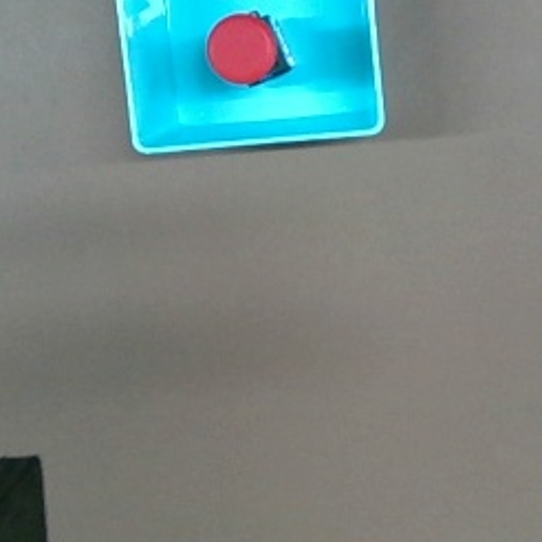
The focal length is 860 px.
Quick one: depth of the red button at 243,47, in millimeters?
Roughly 448 millimeters.
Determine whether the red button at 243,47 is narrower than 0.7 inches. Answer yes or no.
No.
